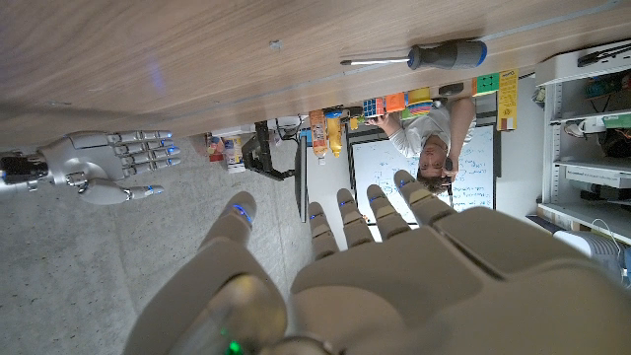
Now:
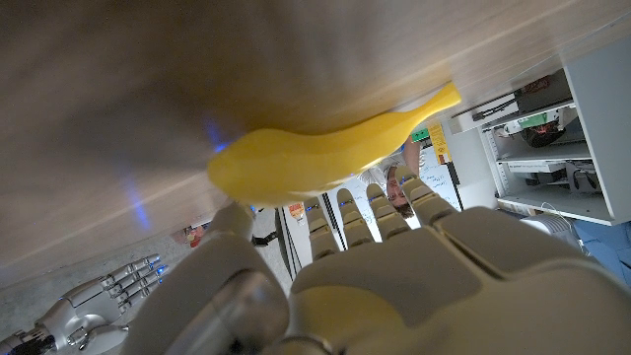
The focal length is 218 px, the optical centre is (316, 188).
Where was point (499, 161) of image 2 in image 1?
[557, 162]
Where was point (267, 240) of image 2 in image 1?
[284, 175]
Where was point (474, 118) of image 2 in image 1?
[580, 62]
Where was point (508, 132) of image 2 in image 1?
[583, 130]
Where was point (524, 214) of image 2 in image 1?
[563, 227]
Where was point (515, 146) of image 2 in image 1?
[584, 150]
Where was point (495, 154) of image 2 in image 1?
[555, 154]
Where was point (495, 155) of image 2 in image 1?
[555, 155]
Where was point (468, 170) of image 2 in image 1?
[516, 163]
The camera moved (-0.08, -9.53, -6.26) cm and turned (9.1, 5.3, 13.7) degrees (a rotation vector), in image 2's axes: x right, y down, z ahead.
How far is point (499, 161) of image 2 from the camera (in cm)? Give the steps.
Match in image 1: (557, 162)
Lens distortion: small
With the camera's turn undone = (557, 162) rotated by (-9.1, -5.3, -13.7) degrees = (504, 149)
Parallax in y = 149 - 161 = -12 px
Pixels from centre = 149 - 188 = -39 px
Depth = (focal length * move down - pixels from centre * move ahead) / parallax = (218 * (-9.53) - (-39) * (-6.26)) / (-12) = (-2077.54 - 244.14) / (-12) = -2321.68 / (-12) = 193.5 cm
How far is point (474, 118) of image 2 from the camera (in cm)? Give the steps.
Match in image 1: (580, 62)
Lens distortion: small, but non-square pixels can throw off triangulation
Depth by eye ~ 57.3 cm
